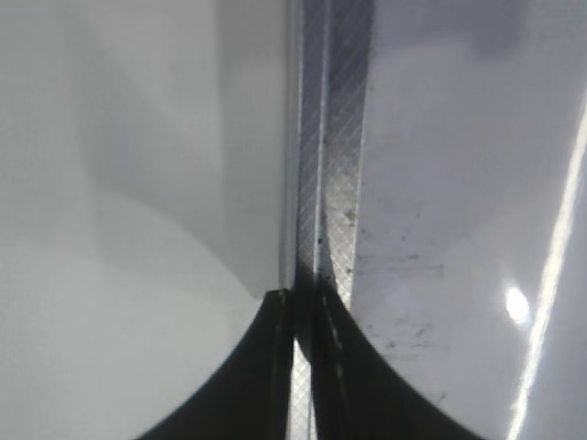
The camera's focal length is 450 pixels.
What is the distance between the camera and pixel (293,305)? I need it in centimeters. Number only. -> 11.5
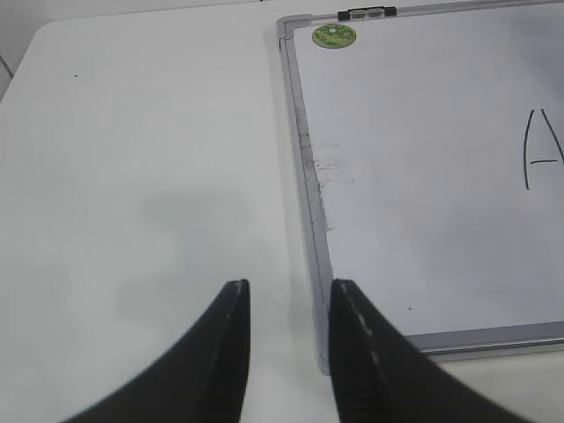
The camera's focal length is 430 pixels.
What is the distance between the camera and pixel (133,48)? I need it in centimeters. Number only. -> 57.0
